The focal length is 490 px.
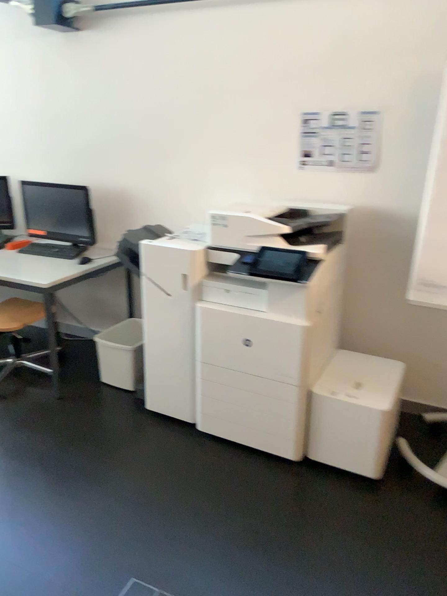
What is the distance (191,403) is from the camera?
2.65 meters

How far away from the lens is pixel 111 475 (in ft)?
7.64

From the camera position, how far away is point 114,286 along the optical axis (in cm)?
361

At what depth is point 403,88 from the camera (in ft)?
7.87

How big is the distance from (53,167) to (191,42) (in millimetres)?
1387

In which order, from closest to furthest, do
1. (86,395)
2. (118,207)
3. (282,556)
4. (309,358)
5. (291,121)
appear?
(282,556), (309,358), (291,121), (86,395), (118,207)

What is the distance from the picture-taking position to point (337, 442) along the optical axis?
7.49 feet

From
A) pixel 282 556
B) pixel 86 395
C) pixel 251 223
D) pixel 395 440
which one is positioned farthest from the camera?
pixel 86 395

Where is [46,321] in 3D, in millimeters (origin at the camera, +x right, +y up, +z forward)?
(-1130, -192, 3170)

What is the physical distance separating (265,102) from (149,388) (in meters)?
1.73

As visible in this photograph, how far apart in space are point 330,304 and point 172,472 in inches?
43.1

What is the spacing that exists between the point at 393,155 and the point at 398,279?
2.13 feet

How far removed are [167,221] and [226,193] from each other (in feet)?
1.53

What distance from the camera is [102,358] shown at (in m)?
3.38

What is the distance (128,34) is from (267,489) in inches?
106

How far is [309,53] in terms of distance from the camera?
8.38ft

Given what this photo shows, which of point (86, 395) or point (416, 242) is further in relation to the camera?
point (86, 395)

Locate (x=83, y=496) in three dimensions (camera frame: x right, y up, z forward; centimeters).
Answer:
(-62, -91, 220)

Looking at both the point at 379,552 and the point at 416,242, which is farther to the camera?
the point at 416,242

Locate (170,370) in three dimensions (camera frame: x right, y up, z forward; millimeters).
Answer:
(-283, -424, 2656)

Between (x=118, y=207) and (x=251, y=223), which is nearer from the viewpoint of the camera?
(x=251, y=223)

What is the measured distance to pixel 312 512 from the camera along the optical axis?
2.13 metres

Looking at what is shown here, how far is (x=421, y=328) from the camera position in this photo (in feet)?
8.81
